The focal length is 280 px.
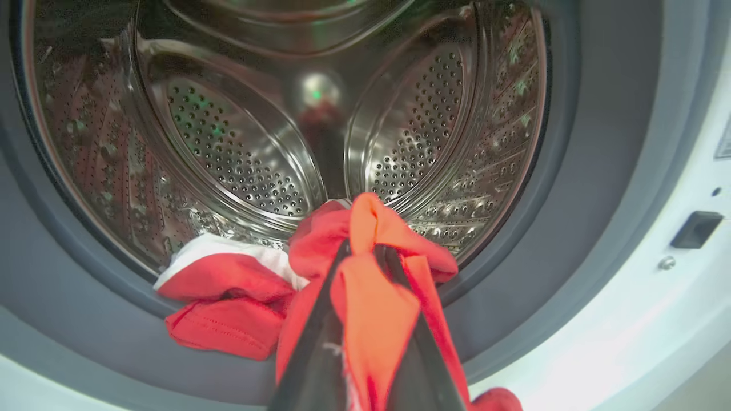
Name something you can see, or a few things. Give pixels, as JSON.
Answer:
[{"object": "steel drum", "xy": [240, 148]}, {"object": "red clothes", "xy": [377, 307]}, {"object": "grey gasket", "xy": [571, 228]}]

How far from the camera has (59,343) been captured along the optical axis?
136 millimetres
